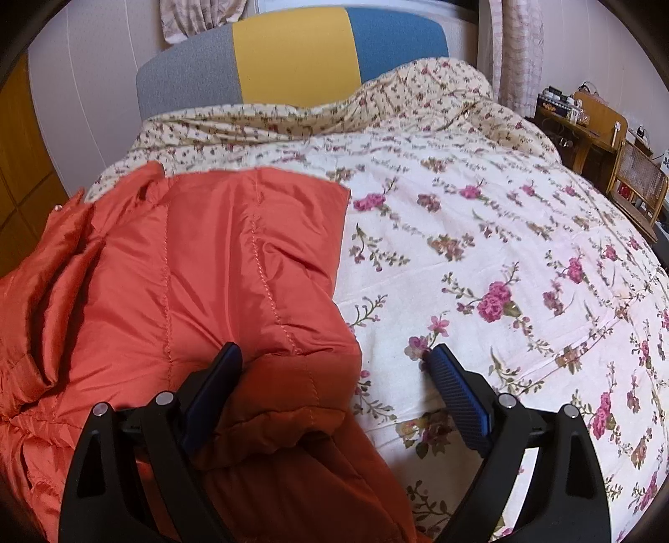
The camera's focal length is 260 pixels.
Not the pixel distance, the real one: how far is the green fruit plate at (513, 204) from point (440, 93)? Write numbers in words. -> can't see any green fruit plate
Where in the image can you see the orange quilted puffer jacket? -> (188, 272)
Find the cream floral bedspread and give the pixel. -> (502, 251)
